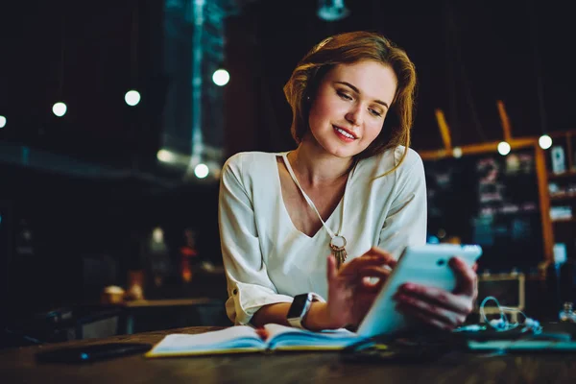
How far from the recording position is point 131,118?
591cm

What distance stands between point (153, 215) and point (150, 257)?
1329mm

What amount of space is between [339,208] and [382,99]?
33 cm

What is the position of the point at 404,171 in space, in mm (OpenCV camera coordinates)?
(344, -61, 1471)

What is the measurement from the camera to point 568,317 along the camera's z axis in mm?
3443

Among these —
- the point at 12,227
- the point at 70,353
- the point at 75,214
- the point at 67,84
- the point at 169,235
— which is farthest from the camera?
the point at 169,235

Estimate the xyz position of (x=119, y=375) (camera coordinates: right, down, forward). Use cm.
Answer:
(-23, 25, 67)

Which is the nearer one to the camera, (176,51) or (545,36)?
(545,36)

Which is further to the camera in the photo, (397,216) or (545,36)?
(545,36)

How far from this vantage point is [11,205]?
2615 millimetres

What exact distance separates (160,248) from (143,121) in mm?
2658

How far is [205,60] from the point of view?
820 cm

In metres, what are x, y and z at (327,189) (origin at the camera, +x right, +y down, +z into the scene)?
(0.12, -0.01, 1.54)

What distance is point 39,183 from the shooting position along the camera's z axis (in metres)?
6.07

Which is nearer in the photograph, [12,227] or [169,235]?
[12,227]

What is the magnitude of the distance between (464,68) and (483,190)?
1.60m

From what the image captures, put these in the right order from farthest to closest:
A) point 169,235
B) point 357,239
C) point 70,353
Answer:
point 169,235
point 357,239
point 70,353

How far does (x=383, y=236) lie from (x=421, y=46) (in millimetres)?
5795

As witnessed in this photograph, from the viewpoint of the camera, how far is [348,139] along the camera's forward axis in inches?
55.4

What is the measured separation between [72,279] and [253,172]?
2.38 metres

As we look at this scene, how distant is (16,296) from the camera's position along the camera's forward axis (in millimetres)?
3275

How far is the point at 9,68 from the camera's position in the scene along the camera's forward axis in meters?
4.84

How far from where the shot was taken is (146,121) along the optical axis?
594 centimetres
